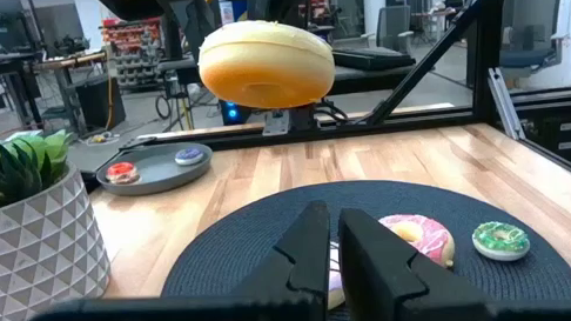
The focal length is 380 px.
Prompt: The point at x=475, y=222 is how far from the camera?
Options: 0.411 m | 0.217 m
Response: 0.411 m

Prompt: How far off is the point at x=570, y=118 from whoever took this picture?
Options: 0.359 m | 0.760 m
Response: 0.760 m

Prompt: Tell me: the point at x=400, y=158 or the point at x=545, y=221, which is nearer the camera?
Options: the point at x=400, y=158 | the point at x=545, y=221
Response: the point at x=545, y=221

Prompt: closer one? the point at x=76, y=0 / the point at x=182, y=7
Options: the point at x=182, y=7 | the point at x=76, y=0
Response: the point at x=182, y=7

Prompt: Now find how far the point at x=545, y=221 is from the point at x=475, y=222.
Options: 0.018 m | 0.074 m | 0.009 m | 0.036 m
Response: 0.074 m

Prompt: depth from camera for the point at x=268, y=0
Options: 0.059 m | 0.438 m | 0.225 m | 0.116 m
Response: 0.225 m

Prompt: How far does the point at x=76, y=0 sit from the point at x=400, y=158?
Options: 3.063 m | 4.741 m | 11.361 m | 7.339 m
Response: 4.741 m

